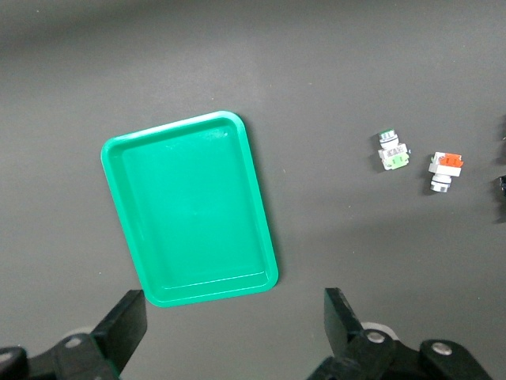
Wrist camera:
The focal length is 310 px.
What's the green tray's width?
26.4 centimetres.

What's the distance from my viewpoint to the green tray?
57.3 centimetres.

